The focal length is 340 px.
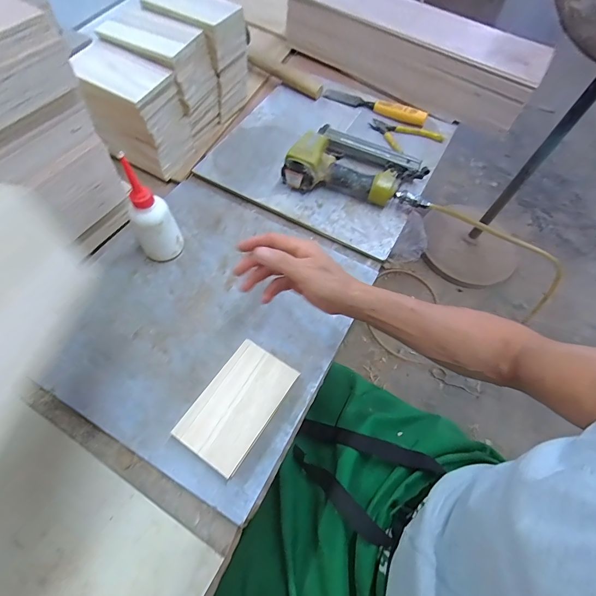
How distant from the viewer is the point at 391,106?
28.33 inches

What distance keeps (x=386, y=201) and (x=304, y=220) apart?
0.484ft

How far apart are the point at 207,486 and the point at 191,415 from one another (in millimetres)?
84

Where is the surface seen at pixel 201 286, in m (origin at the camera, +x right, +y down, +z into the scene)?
(-0.151, -0.018, 0.525)

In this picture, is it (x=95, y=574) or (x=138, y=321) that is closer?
(x=95, y=574)

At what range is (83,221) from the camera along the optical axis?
19.19 inches

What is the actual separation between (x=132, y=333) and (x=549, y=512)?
0.48 m

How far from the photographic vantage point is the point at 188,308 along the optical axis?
19.89 inches

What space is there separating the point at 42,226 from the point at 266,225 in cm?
32.1

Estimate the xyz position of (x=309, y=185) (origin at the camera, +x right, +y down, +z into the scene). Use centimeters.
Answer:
(2.1, -20.0, 60.0)

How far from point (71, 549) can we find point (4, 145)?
0.44 meters

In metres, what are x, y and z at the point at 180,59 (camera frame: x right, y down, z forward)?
(-0.182, -0.368, 0.521)

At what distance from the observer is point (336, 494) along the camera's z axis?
44.5cm

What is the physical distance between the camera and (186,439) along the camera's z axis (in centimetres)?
40.3

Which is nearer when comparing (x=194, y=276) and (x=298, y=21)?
(x=194, y=276)

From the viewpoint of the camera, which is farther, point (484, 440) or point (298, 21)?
point (484, 440)

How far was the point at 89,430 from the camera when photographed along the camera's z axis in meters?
0.42

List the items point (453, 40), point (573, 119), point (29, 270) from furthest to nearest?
point (573, 119) > point (453, 40) > point (29, 270)

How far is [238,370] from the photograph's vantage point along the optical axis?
17.97 inches

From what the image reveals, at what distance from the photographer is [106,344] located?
47.1cm

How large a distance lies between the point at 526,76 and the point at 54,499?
979mm

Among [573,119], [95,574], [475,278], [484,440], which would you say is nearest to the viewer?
[95,574]

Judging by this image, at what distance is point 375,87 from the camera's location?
78.7cm
